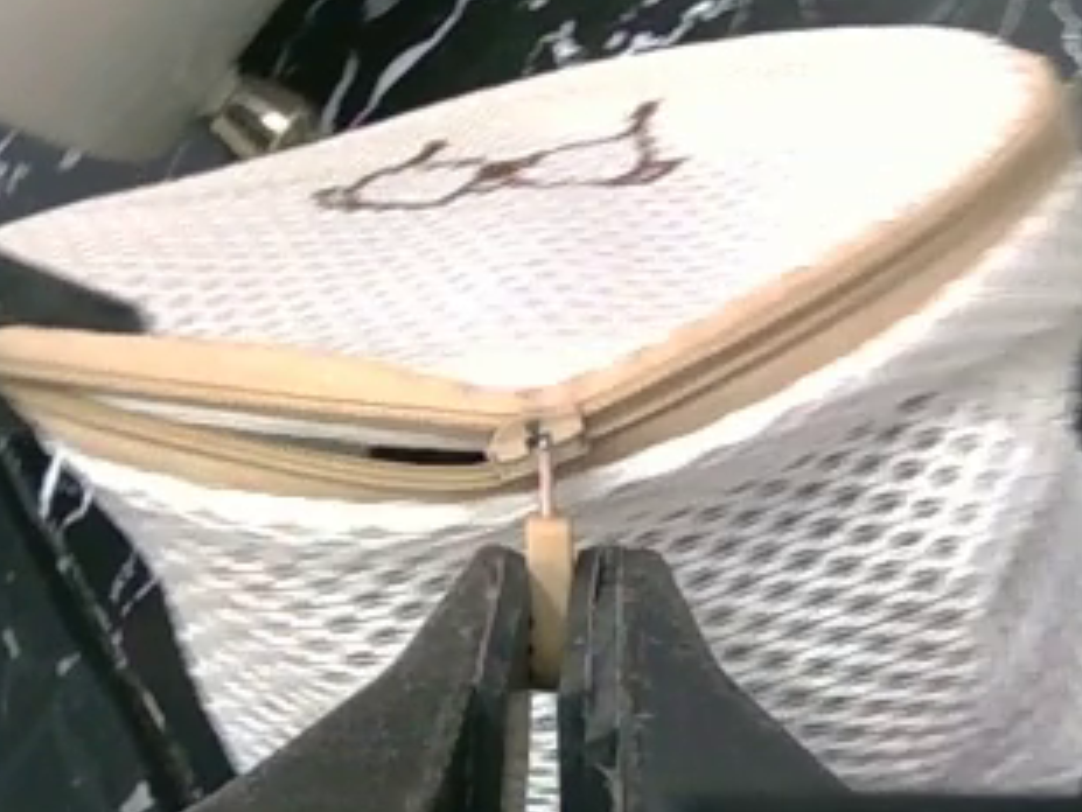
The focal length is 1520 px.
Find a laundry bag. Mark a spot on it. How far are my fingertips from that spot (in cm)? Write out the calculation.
Where the fingertips would meet: pixel (557, 576), depth ≈ 14.9 cm
Laundry bag: pixel (667, 299), depth ≈ 15.5 cm
Ahead = object depth - fingertip depth = 15.5 - 14.9 = 0.6 cm
Right of the fingertips ≈ 1.1 cm
Down from the fingertips ≈ -2.7 cm
Total distance = sqrt(ahead^2 + right^2 + down^2) = sqrt(0.6^2 + 1.1^2 + (-2.7)^2) = 3.0 cm
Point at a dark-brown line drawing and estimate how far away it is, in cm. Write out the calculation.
Position in the image: (481, 176)
Edges: (317, 202), (655, 141)
Span in pixels = sqrt((655 - 317)^2 + (202 - 141)^2) = 343 px
Physical span ≈ 4.4 cm
Distance from the camera = focal length * physical span / span in pixels = 1520 * 4.4 / 343 = 19.5 cm
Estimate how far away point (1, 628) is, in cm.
44.7
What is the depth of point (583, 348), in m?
0.15
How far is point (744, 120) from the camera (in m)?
0.20
